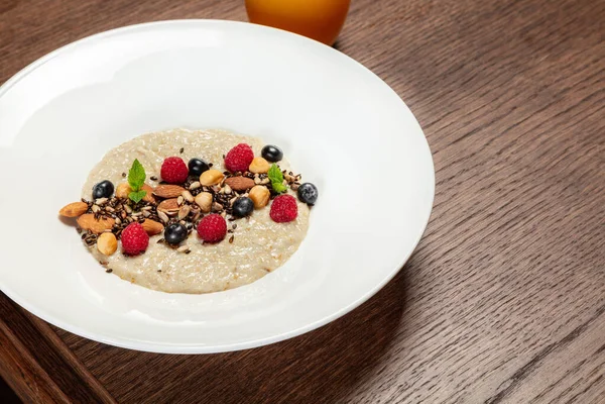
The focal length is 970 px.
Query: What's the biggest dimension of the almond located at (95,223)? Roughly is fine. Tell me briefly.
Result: Tip to tip, the almond located at (95,223) measures about 2 cm.
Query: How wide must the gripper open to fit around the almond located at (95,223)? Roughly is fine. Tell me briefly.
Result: For the almond located at (95,223), the width is 1 cm.
